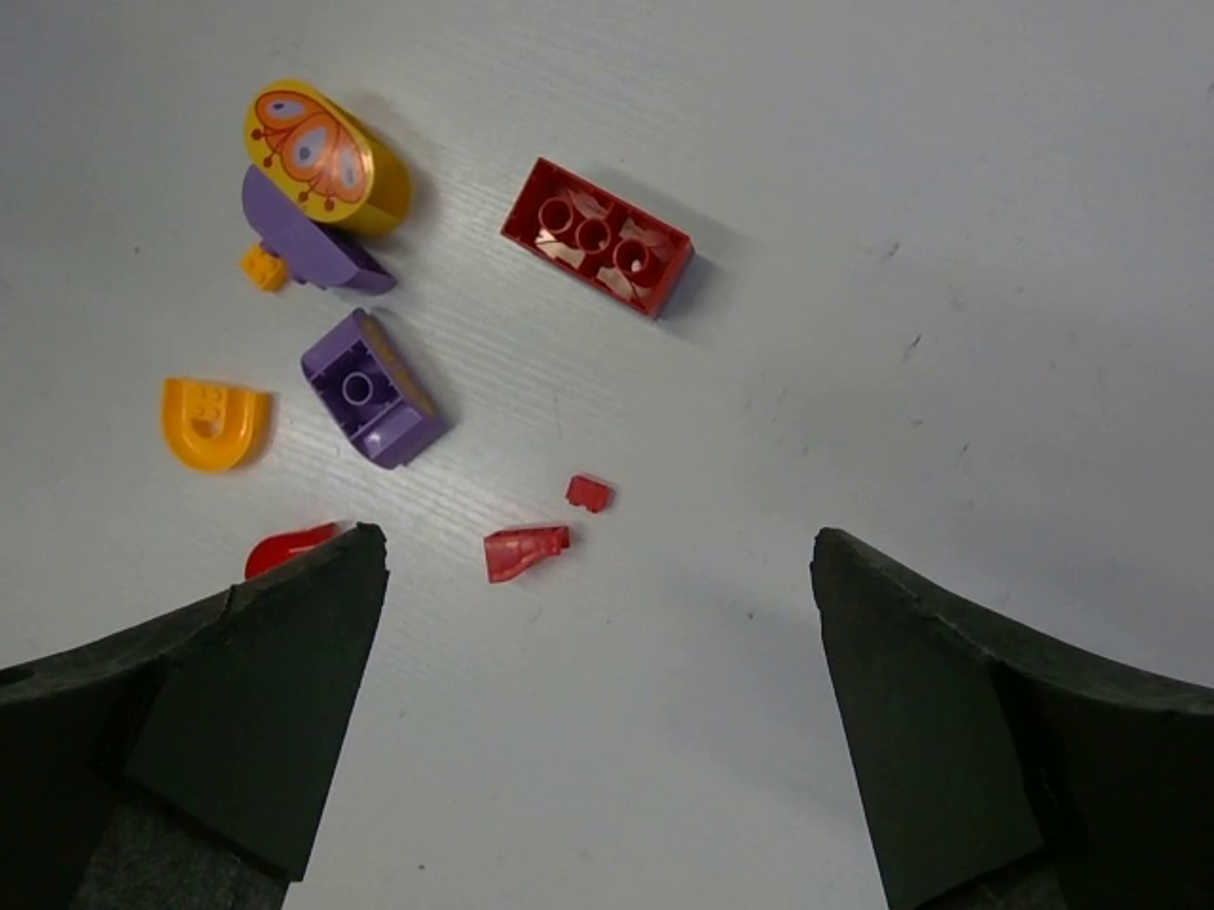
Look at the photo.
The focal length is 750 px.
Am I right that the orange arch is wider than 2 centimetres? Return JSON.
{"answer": true}
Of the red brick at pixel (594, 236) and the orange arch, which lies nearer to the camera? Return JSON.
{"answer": "red brick"}
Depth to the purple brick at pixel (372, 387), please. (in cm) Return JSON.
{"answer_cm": 30.0}
